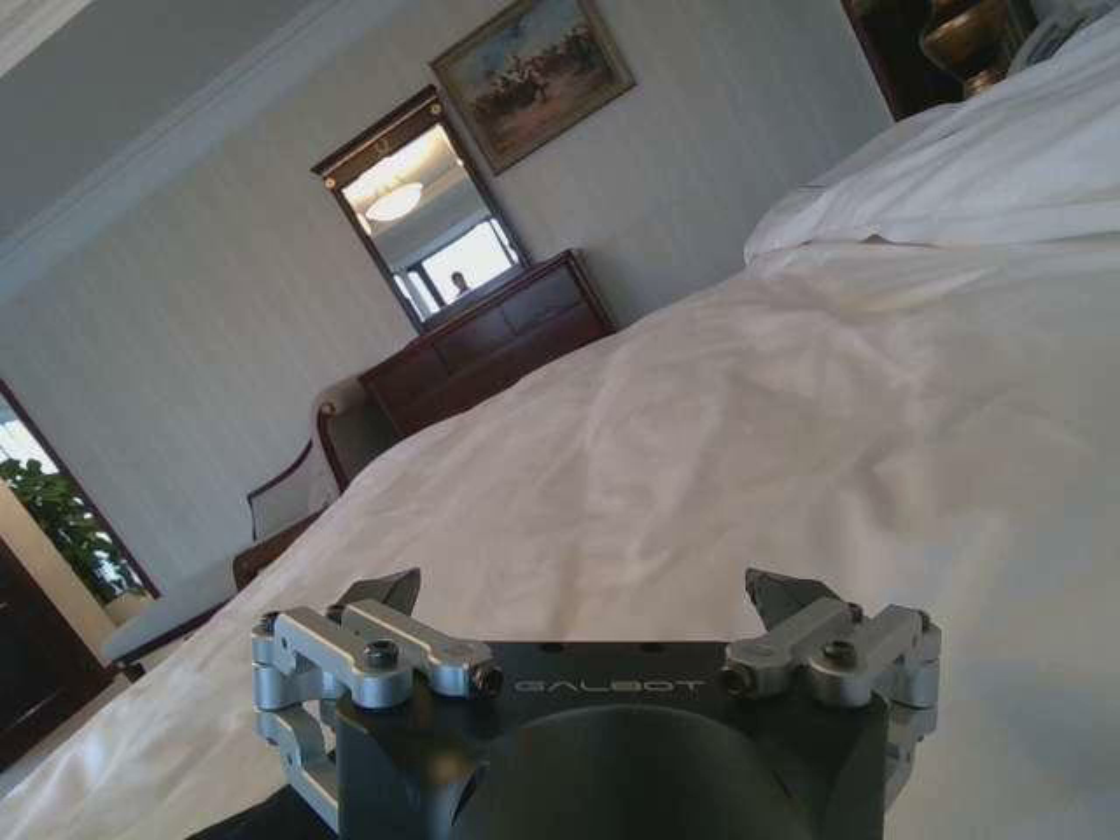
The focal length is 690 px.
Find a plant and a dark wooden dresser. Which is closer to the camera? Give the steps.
Plant: pixel (53, 499), depth ~ 478.7 cm
Dark wooden dresser: pixel (546, 314), depth ~ 307.9 cm
Comparison: 307.9 < 478.7
Answer: dark wooden dresser
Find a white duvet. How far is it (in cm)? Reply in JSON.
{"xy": [884, 420], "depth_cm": 40.1}
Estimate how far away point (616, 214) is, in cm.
338.7
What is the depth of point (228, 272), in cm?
367.2
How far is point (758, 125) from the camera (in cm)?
321.2
